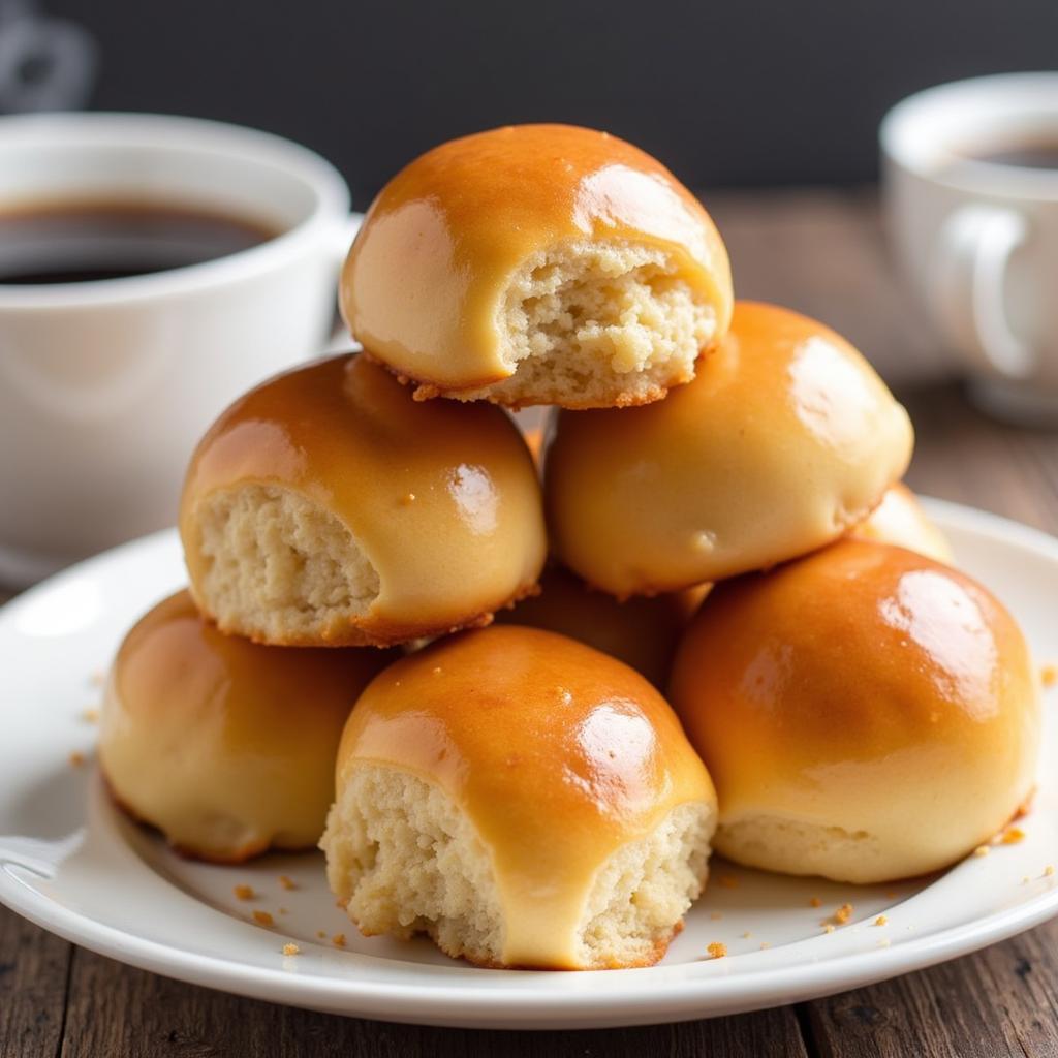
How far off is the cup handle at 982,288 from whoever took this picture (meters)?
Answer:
0.655
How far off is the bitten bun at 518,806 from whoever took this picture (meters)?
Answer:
0.394
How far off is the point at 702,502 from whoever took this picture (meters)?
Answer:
0.429
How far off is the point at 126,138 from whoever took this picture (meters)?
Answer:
0.641
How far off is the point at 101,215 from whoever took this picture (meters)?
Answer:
0.633
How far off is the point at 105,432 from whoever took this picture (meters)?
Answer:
0.569
